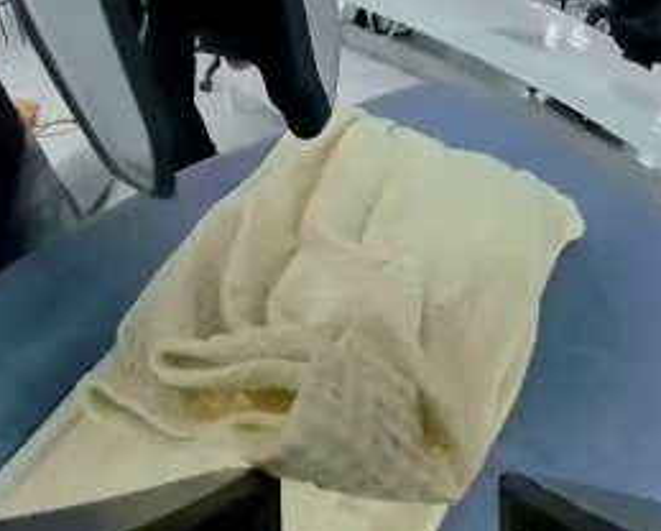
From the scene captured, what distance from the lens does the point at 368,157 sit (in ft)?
0.858

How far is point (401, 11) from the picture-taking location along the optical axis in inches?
31.70

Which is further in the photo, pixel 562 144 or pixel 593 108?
pixel 593 108

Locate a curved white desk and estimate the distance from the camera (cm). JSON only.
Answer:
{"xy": [588, 57], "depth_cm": 68.9}

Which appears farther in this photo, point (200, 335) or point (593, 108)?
point (593, 108)

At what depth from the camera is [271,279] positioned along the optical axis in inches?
8.65

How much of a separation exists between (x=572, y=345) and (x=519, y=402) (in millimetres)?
60

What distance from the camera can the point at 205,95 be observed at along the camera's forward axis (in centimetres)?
176.7

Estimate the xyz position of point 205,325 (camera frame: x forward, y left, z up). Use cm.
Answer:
(20.4, 6.7, -3.2)

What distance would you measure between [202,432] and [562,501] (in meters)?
0.160

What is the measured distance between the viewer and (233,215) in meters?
0.239

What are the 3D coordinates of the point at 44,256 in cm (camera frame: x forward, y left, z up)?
(24.9, 20.3, 0.8)

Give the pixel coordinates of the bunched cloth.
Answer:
(330, 391)

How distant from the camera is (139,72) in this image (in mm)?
103

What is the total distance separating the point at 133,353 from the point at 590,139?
1.482m

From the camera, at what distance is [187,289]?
0.695 ft

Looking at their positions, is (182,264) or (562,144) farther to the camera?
(562,144)

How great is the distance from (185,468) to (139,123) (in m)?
0.146

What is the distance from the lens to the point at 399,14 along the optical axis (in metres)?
0.813
